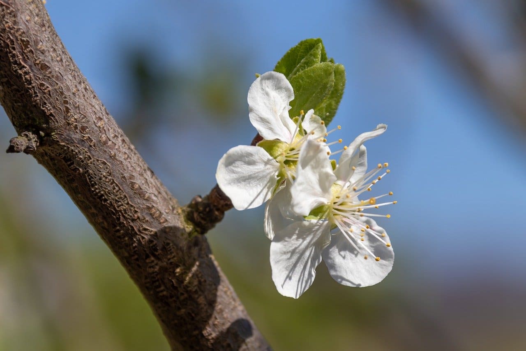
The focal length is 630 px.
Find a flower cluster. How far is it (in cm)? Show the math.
Pixel: (307, 193)
Endpoints: (250, 86), (359, 285)
Apparent size = sqrt((359 - 250)^2 + (285 - 86)^2) = 227 px
Actual size ≈ 3.7 cm
Distance = focal length * actual size / apparent size = 630 * 3.7 / 227 = 10.3 cm
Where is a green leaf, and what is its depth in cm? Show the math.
Pixel: (332, 96)
Endpoints: (325, 124), (343, 65)
Apparent size = sqrt((343 - 325)^2 + (124 - 65)^2) = 62 px
Actual size ≈ 1.0 cm
Distance = focal length * actual size / apparent size = 630 * 1.0 / 62 = 10.2 cm
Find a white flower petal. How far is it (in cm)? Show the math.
Pixel: (312, 178)
Endpoints: (306, 215), (318, 141)
Apparent size = sqrt((318 - 306)^2 + (215 - 141)^2) = 75 px
Actual size ≈ 1.1 cm
Distance = focal length * actual size / apparent size = 630 * 1.1 / 75 = 9.2 cm
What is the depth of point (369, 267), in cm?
10.9
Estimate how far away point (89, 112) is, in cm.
9.7
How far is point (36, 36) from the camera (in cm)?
9.2
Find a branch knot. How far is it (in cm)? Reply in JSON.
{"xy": [23, 143], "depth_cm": 9.0}
